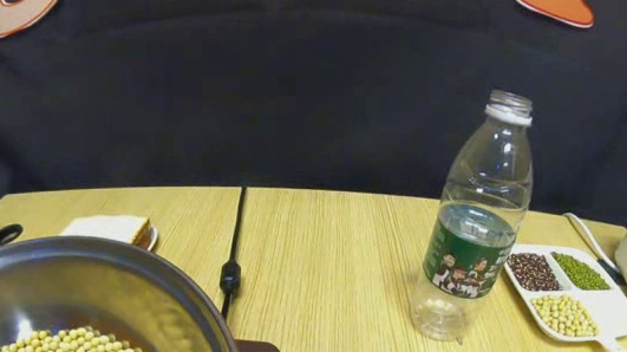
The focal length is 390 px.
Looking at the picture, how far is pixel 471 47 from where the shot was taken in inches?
20.96

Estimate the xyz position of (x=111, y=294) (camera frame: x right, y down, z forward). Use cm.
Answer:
(-12.1, 7.3, 20.0)

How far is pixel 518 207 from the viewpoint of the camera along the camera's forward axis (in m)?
0.245

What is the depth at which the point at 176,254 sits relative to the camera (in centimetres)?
40.4

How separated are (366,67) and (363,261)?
329mm

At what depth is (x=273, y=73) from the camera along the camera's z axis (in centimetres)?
57.3

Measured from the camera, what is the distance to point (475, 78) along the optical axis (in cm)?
55.5

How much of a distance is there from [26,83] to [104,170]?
0.246 meters

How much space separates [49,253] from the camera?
0.200 m

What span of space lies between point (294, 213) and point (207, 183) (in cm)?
22.3

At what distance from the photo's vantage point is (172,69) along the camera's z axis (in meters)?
0.570

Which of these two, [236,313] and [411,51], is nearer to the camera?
[236,313]

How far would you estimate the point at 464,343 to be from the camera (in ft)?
0.969

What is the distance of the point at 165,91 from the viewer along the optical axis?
22.99 inches

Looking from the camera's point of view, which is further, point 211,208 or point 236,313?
point 211,208

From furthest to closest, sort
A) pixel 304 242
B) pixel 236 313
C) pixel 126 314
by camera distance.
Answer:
pixel 304 242 > pixel 236 313 > pixel 126 314

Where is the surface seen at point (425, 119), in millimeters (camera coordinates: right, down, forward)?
(171, -109, 593)

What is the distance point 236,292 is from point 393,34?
1.490 feet

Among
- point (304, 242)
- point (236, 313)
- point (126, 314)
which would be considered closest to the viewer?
point (126, 314)

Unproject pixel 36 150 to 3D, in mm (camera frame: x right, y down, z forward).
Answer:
(-484, -101, 586)

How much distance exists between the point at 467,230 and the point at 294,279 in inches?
7.27

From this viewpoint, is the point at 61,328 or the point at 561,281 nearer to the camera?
the point at 61,328

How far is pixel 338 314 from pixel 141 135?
0.476 metres
